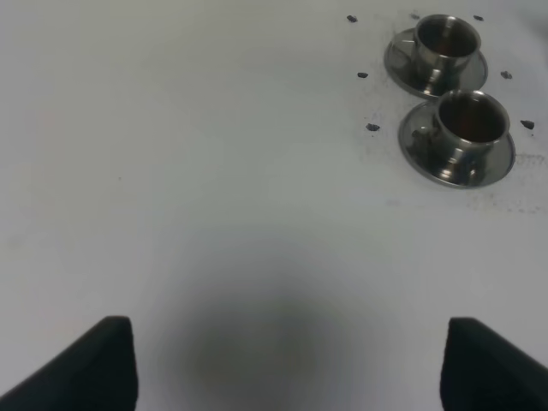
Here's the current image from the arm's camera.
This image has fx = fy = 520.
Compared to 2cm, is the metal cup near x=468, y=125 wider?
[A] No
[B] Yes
[B]

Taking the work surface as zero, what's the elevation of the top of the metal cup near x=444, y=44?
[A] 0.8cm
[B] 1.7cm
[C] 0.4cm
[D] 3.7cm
[D]

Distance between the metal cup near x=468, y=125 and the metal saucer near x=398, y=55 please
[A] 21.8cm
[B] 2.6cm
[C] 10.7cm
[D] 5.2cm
[C]

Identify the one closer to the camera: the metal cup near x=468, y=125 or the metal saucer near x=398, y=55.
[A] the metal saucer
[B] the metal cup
[B]

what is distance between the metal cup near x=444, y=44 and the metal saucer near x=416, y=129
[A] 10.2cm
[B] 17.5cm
[A]

